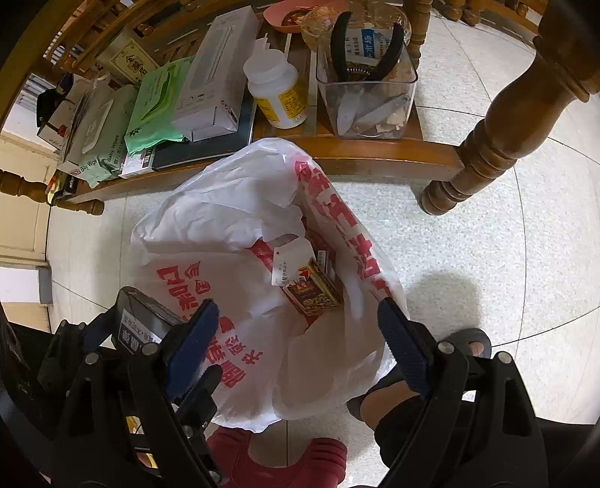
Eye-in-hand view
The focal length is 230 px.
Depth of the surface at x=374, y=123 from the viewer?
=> 186 mm.
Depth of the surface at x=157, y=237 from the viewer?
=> 210 mm.
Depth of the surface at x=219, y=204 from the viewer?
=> 210 mm.
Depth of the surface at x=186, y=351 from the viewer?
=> 75 mm.
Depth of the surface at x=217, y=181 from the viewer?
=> 189 mm.
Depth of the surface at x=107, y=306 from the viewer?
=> 503 mm.
